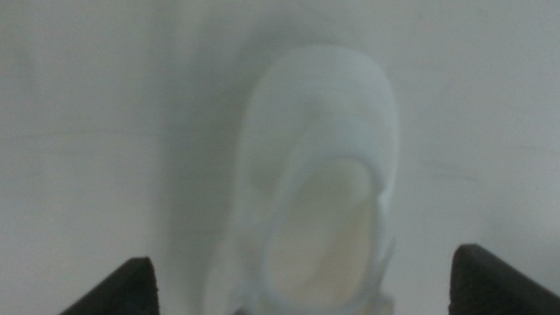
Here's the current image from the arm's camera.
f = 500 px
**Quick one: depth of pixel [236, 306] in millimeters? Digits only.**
139

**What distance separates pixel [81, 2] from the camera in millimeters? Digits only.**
141

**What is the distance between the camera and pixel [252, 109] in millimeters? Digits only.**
148

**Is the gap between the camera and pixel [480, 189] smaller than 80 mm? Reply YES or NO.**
NO.

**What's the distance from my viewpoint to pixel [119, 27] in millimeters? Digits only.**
143

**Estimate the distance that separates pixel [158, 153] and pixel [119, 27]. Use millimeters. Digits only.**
38

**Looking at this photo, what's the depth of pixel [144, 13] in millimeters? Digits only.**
141

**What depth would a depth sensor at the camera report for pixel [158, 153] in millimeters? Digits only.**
156

